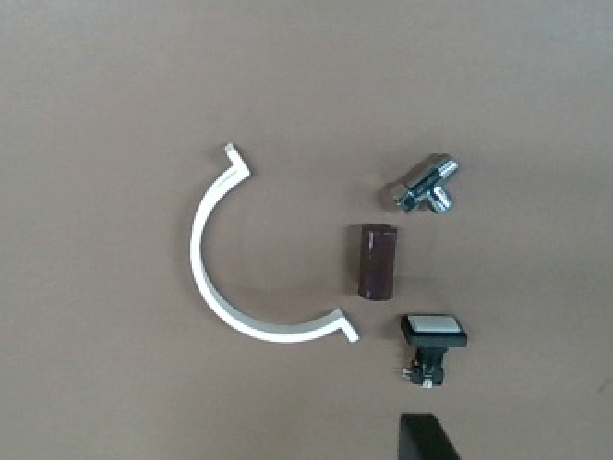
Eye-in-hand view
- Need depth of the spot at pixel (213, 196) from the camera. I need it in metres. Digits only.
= 0.588
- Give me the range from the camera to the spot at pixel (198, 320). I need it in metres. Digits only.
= 0.630
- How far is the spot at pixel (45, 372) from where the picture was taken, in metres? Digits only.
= 0.623
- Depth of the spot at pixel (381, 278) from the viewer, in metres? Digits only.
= 0.614
